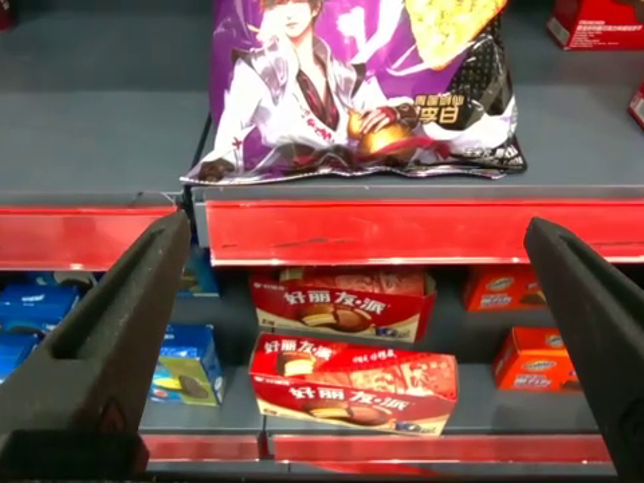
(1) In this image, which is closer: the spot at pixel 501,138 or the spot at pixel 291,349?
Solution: the spot at pixel 501,138
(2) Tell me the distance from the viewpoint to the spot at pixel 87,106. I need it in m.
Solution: 0.314 m
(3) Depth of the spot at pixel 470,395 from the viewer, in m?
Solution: 0.561 m
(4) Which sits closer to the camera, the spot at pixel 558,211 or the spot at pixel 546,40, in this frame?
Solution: the spot at pixel 558,211
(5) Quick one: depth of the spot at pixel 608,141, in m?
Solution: 0.276 m
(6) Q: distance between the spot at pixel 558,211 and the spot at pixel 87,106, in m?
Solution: 0.320 m
